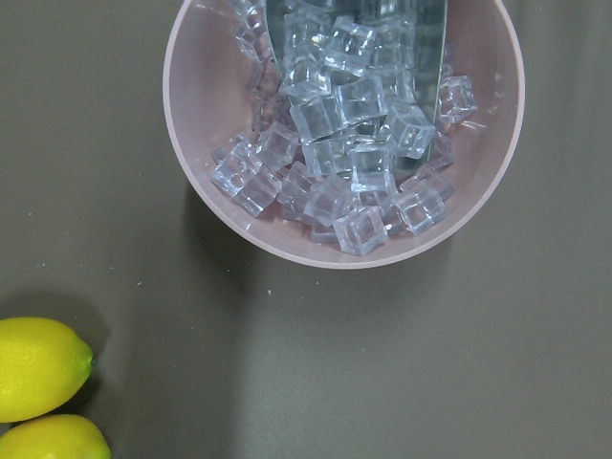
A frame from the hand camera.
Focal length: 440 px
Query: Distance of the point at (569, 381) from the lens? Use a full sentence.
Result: From the viewpoint of this photo, the point at (569, 381) is 34.1 cm away.
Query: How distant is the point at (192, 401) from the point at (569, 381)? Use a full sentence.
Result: A string stretched from the point at (569, 381) to the point at (192, 401) would measure 29.0 cm.
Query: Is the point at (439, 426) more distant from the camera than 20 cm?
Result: Yes
